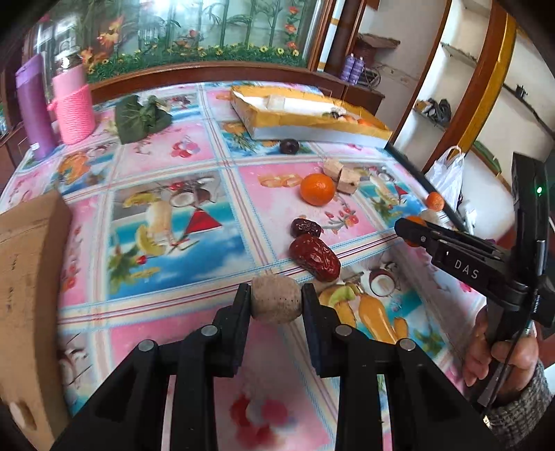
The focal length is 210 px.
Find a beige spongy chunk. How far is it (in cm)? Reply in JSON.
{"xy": [276, 300], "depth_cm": 10.6}
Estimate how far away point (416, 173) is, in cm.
34.6
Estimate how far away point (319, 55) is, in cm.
100.4
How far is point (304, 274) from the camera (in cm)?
17.1
